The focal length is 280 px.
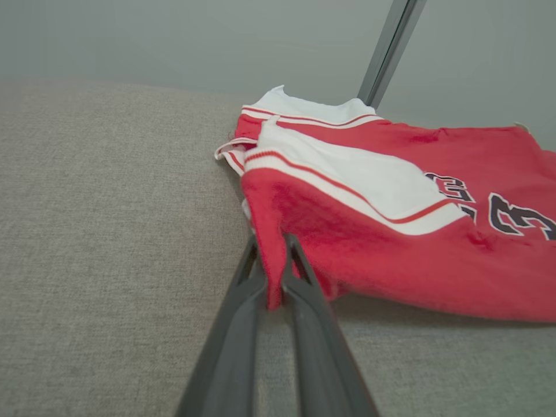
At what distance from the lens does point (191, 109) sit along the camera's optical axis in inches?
11.73

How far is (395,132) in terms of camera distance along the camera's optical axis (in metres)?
0.303

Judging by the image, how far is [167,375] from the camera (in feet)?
0.401

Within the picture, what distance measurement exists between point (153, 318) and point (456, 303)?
159 millimetres

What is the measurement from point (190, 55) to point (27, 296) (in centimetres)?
55.9

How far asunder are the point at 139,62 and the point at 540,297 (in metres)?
0.687

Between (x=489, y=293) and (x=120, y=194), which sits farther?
(x=120, y=194)

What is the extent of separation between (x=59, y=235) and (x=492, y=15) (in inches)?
31.84

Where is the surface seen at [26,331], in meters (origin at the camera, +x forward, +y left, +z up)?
(0.125, 0.116, -0.057)

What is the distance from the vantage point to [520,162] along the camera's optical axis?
0.304 m

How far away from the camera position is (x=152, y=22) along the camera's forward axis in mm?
526

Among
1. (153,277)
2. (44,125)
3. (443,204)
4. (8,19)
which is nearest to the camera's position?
(153,277)

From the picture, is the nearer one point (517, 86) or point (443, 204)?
point (443, 204)

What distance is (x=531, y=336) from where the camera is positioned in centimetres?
16.3

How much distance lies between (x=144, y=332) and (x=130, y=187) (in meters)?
0.106

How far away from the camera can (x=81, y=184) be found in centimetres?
19.4

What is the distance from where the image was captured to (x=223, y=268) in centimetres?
16.3

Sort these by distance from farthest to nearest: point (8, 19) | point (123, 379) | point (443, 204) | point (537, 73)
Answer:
point (537, 73)
point (8, 19)
point (443, 204)
point (123, 379)

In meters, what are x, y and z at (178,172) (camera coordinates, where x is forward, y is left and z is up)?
(0.216, 0.075, 0.027)

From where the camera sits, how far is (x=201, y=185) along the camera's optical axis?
209 mm

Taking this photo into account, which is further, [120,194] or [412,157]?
[412,157]

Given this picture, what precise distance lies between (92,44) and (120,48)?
49mm

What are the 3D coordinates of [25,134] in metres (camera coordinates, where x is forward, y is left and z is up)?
(0.229, 0.206, 0.061)
